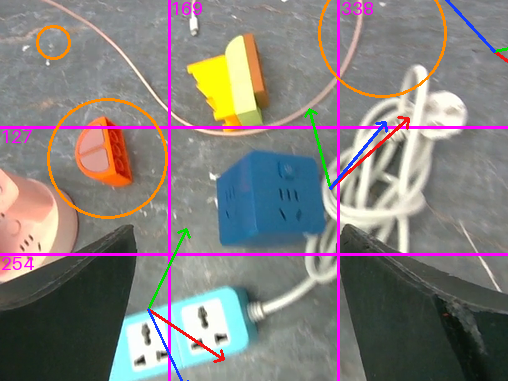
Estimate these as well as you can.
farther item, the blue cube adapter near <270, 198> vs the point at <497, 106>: the point at <497, 106>
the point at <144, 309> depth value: 32 centimeters
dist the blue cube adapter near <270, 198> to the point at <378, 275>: 15 centimeters
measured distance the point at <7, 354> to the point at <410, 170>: 28 centimeters
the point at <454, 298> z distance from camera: 8 centimeters
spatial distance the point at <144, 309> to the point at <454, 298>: 29 centimeters
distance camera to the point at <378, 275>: 11 centimeters
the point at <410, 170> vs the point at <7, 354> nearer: the point at <7, 354>
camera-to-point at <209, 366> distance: 29 centimeters
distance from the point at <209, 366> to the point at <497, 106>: 32 centimeters
